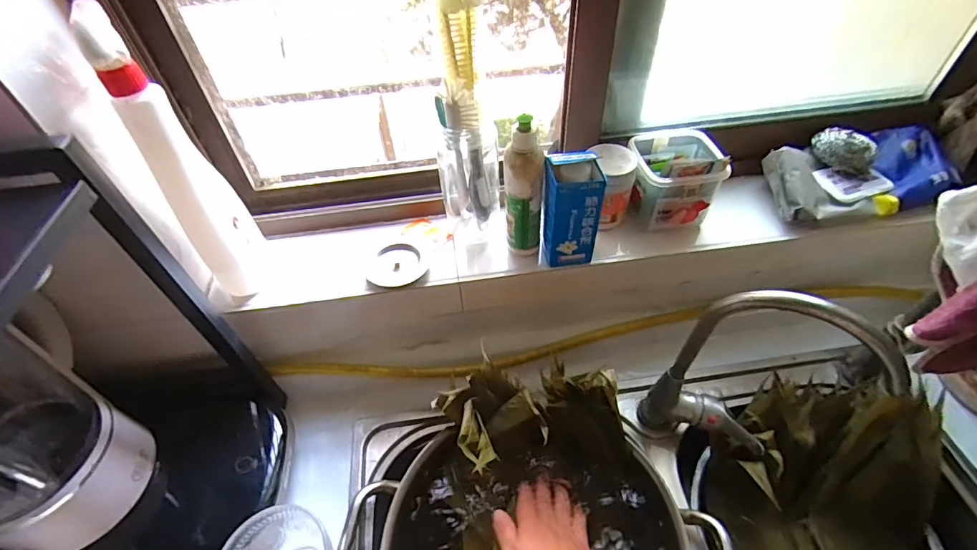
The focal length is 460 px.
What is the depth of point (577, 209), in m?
0.512
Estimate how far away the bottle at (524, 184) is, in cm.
53.9
